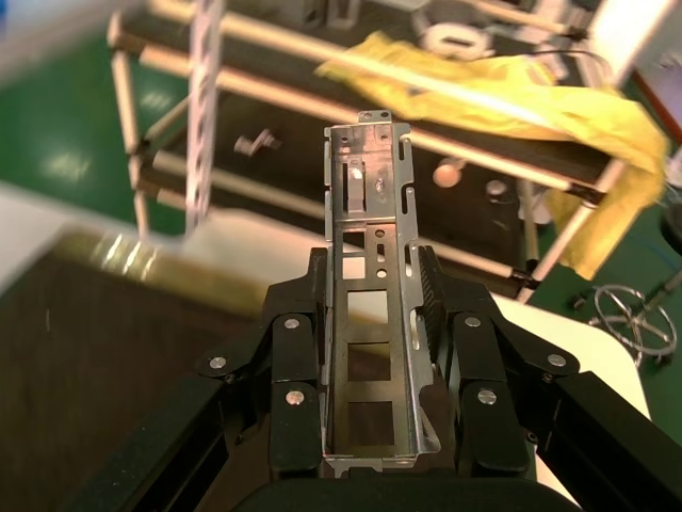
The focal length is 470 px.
Query: Quick one: the point at 461,488 or the point at 228,160, which is farther out from the camera?
Result: point at 228,160
Query: depth from camera for the point at 510,345
(in mm) A rough figure will do. Leave out the unit.
Result: 112
Query: For this image, determine the depth of the point at 431,220. (in mm) A rough figure will do. Leave out the unit.
Result: 1304
Query: Camera-to-point at 488,126 range (mm)? A rough figure will do. Leave out the unit.
Result: 977
Query: Guess how far the point at 531,162 is from the lens. (in mm) A rough figure will do. Leave out the unit.
Result: 967
Query: Using depth, how far is the point at 510,345 from the point at 228,160 (mm)? A rough figure will do. Leave out the unit.
Result: 1361
